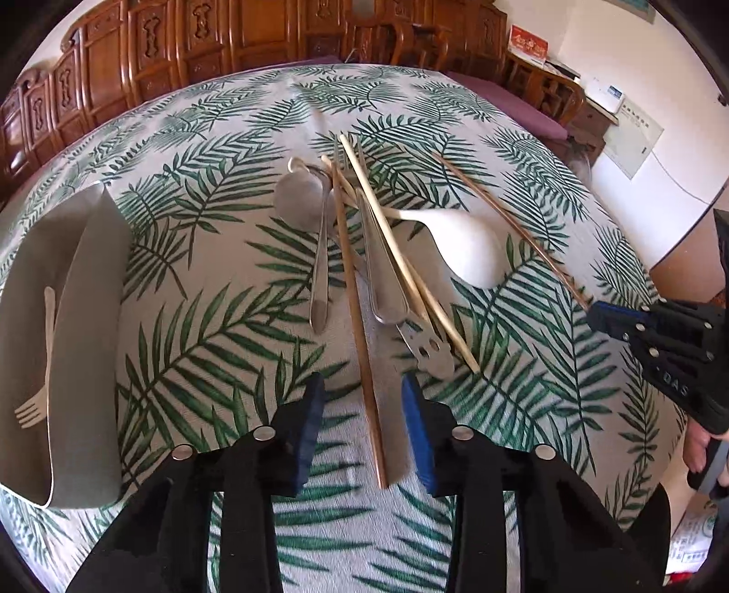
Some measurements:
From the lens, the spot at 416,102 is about 32 cm away.
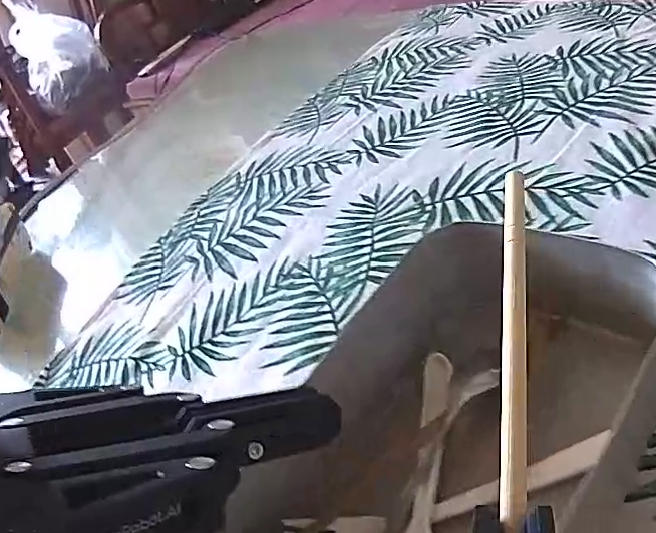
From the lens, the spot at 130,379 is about 40 cm away.
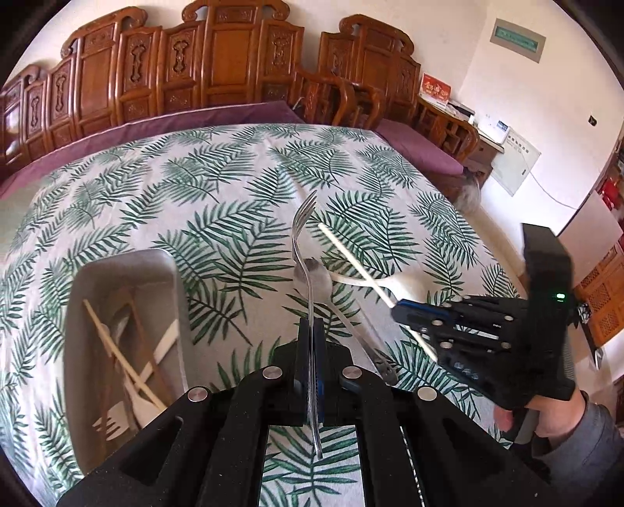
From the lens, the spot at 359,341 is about 23 cm away.
